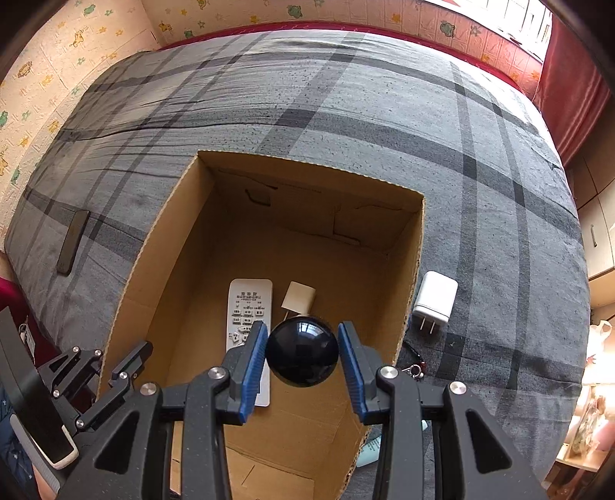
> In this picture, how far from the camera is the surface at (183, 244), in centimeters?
~20.8 centimeters.
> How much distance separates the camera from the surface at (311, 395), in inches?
~8.7 inches.
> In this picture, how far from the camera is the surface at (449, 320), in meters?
~0.233 meters.
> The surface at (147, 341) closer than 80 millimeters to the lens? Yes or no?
No.
